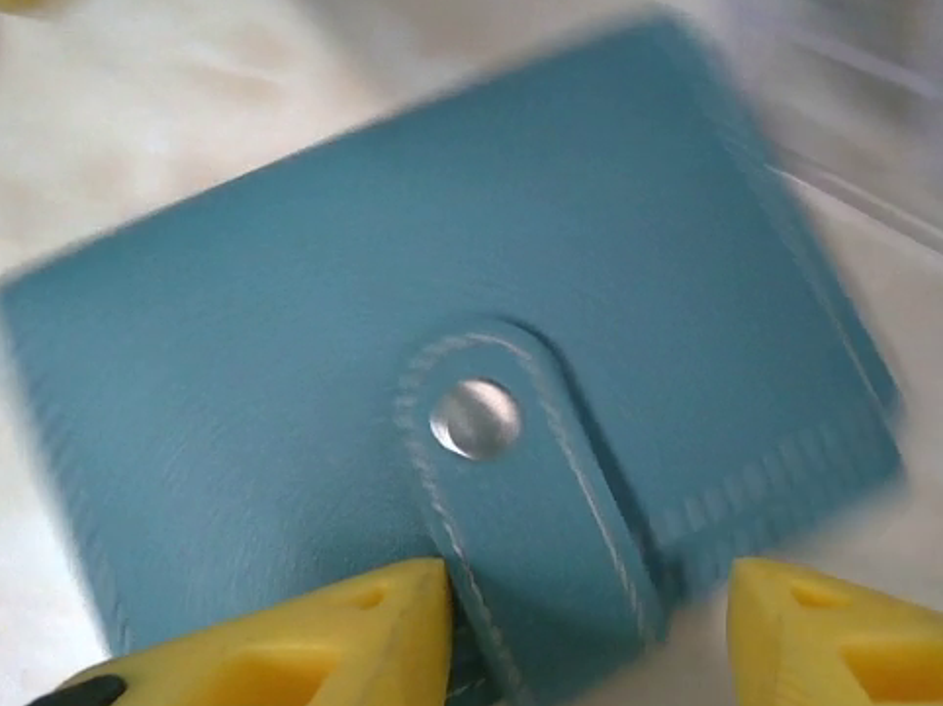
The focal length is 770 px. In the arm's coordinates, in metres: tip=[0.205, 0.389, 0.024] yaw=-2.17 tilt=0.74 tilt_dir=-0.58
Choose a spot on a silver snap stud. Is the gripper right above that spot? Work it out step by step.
Silver snap stud: at (476, 419)
Going straight down, the gripper lands at: (592, 596)
Offset right in the image ~ -0.014 m
Offset up in the image ~ 0.021 m
Image right, in the arm's axes = (cos(yaw), sin(yaw)) = (cos(-2.17), sin(-2.17)) = (-0.564, -0.826)
Image up, in the arm's axes = (-sin(yaw), cos(yaw)) = (0.826, -0.564)
Move = offset right * image right + offset up * image up = -0.014 * (-0.564, -0.826) + 0.021 * (0.826, -0.564) = (0.025, 0.000) m
New position = tip + move = (0.205, 0.389) + (0.025, 0.000) = (0.230, 0.389) m
Length of the move = sqrt(0.025**2 + 0.000**2) = 0.025 m
Lined up (within 0.02 m)? 0.025 >= 0.02, so no
